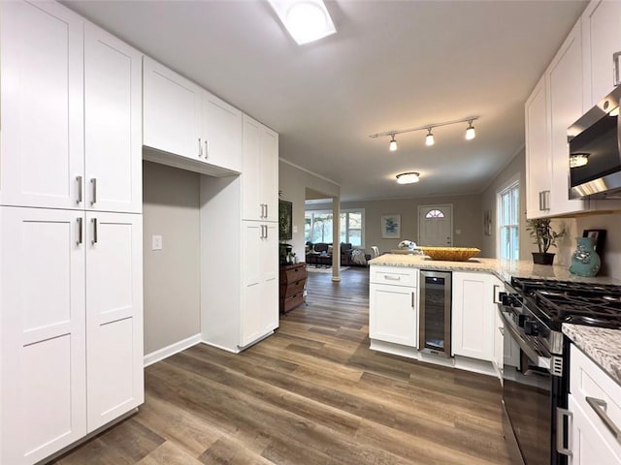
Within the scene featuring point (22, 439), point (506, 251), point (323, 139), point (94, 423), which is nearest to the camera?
point (22, 439)

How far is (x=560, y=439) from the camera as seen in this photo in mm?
872

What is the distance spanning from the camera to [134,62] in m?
1.67

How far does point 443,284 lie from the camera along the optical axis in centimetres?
234

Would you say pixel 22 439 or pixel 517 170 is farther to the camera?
pixel 517 170

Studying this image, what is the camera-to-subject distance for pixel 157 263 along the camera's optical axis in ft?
7.98

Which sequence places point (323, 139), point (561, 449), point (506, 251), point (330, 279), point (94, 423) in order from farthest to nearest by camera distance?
point (330, 279) → point (506, 251) → point (323, 139) → point (94, 423) → point (561, 449)

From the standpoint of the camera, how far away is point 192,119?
6.70 ft

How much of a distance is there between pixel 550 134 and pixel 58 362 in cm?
334

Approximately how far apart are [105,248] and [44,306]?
387 mm

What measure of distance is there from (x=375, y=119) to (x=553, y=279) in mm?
2055

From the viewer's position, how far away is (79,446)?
147 centimetres

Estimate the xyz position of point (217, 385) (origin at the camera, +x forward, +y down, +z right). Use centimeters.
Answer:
(205, 125, -76)

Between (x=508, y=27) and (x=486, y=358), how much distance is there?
2422 mm

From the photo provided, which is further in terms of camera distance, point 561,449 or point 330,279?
point 330,279

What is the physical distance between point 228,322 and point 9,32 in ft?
8.00

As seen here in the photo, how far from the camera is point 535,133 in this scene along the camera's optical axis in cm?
205

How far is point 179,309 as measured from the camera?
8.59 ft

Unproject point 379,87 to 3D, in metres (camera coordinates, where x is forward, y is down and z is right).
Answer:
(2.10, -1.21, 0.58)

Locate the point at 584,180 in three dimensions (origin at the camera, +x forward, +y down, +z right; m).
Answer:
(1.25, -0.26, 1.36)

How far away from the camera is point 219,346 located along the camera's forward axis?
2.71 meters

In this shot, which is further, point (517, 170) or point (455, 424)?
point (517, 170)

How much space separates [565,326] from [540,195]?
1.50 metres
